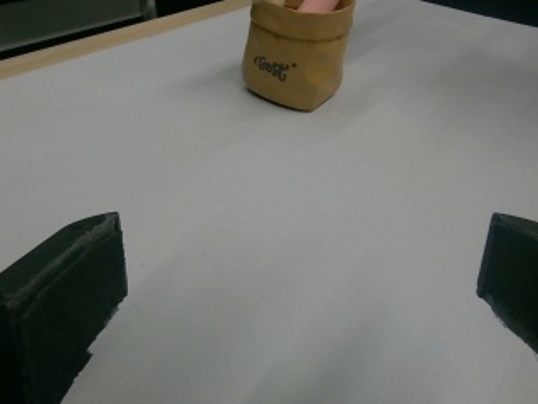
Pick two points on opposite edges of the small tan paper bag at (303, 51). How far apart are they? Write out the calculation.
Real size ≈ 7.7 cm
Edges: (247, 42), (343, 58)
Apparent size = √((343 − 247)² + (58 − 42)²) = 97 px
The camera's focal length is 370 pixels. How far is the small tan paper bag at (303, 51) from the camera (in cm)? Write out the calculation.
Depth = focal length × real size / apparent size = 370 × 7.7 / 97 = 29.4 cm
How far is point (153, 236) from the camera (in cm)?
19.8
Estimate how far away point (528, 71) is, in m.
0.395
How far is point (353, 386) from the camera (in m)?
0.147
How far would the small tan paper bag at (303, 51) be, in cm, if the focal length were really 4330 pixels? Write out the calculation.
Depth = focal length × real size / apparent size = 4330 × 7.7 / 97 = 343.7 cm
